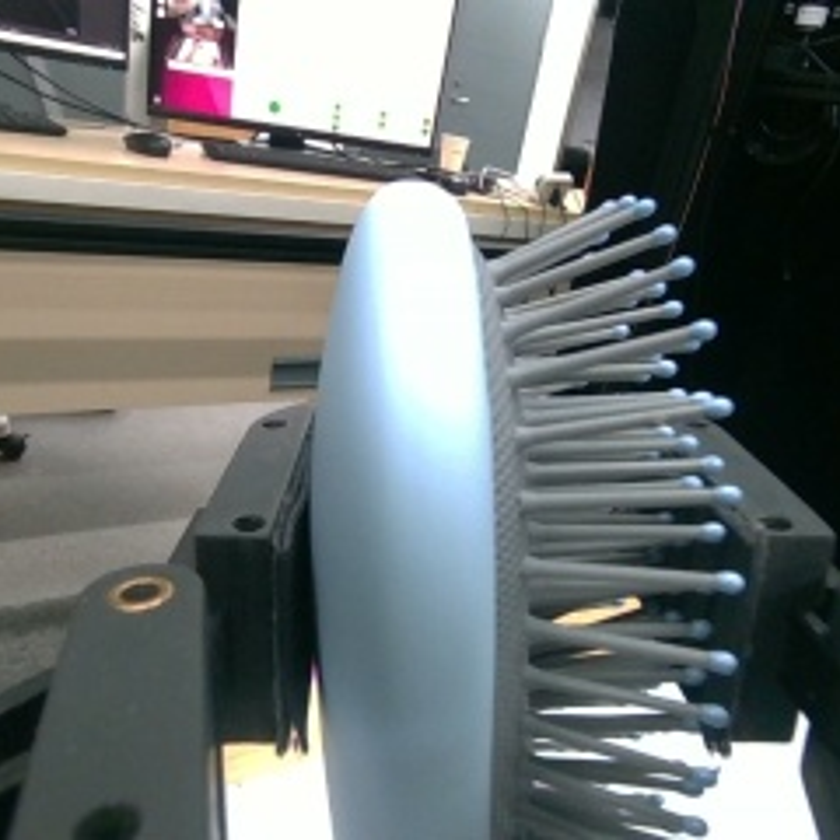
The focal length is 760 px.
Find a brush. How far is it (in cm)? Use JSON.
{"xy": [453, 729], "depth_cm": 7.0}
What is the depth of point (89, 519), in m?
1.54
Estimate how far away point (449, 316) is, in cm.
7.8
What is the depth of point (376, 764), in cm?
7.2
